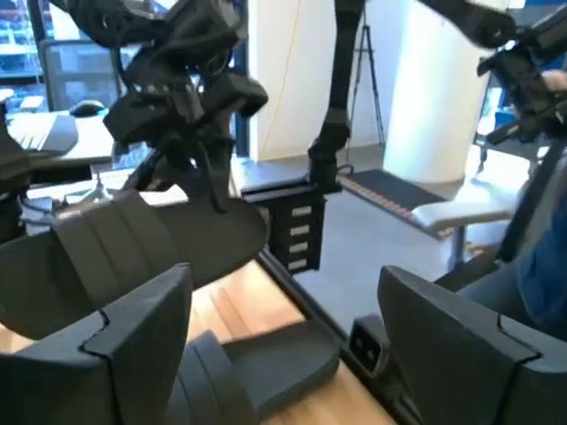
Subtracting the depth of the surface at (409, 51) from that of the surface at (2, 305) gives -3.02 meters.
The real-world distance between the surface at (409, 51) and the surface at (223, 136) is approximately 3.34 meters.
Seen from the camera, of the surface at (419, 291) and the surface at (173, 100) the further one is the surface at (173, 100).
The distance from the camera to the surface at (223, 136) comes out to 0.40 meters.
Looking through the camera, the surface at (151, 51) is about 0.40 meters away.
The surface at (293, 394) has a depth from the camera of 0.36 meters.
